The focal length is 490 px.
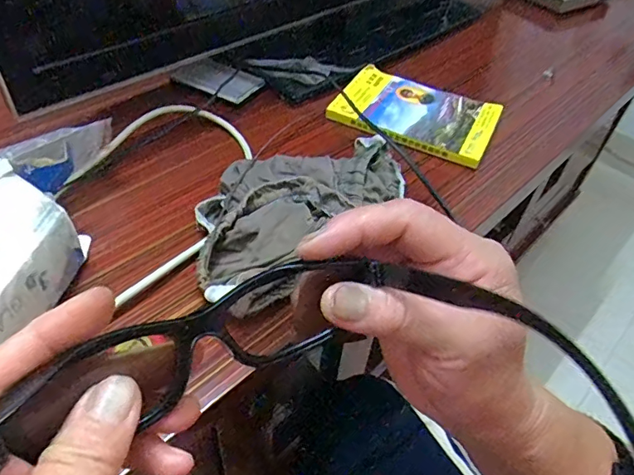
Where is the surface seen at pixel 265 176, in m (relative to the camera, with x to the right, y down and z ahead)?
(-0.048, -0.057, 0.462)

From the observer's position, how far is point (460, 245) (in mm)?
213

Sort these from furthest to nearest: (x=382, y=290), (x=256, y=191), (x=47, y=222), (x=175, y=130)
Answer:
(x=175, y=130) → (x=256, y=191) → (x=47, y=222) → (x=382, y=290)

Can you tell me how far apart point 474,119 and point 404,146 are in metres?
0.105

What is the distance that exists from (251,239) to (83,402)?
0.252 m

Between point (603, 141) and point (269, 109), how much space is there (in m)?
1.263

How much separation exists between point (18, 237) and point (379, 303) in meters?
0.266

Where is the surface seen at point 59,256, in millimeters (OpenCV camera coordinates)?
(-191, 14, 367)

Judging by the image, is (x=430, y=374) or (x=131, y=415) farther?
(x=430, y=374)

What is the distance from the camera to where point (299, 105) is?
609 millimetres

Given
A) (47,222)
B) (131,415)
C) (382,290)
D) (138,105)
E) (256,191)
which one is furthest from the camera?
(138,105)

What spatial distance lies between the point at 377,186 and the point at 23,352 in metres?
0.350

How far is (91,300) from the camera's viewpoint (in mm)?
171

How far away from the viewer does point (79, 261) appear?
0.398m

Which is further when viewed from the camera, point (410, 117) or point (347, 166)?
point (410, 117)

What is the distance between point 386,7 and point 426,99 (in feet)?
0.857

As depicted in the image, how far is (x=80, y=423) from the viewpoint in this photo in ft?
0.529

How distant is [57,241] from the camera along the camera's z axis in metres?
0.364

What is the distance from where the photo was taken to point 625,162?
159.0 cm

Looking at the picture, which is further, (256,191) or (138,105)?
(138,105)

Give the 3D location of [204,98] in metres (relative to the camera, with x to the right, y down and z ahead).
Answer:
(-0.134, -0.165, 0.589)

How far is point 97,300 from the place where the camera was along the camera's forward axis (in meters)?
0.172

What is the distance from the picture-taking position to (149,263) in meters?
0.420
